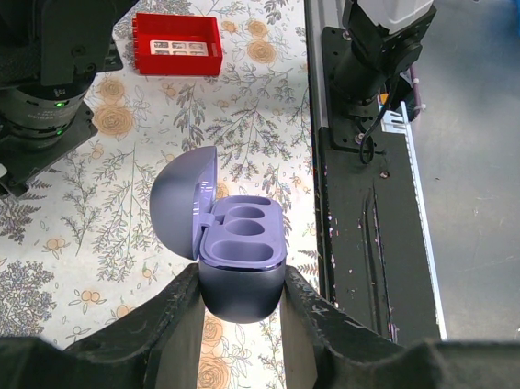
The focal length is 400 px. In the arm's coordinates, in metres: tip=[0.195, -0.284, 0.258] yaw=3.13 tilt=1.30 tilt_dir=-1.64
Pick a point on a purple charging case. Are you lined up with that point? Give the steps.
Purple charging case: pixel (224, 233)
Going straight down, the gripper lands at: (241, 273)
Gap right in the image: about -0.011 m
Gap up in the image: about 0.005 m
Image right, in the arm's axes = (cos(yaw), sin(yaw)) = (cos(3.13), sin(3.13)) = (-1.000, 0.012)
Image up, in the arm's axes = (-sin(yaw), cos(yaw)) = (-0.012, -1.000)
Move = gap right * image right + gap up * image up = -0.011 * (-1.000, 0.012) + 0.005 * (-0.012, -1.000) = (0.011, -0.005) m
Goal = tip + move = (0.195, -0.284) + (0.011, -0.005) = (0.206, -0.289) m
Distance to move = sqrt(0.011^2 + (-0.005)^2) = 0.012 m
Lined up (within 0.02 m)? 0.012 < 0.02, so yes
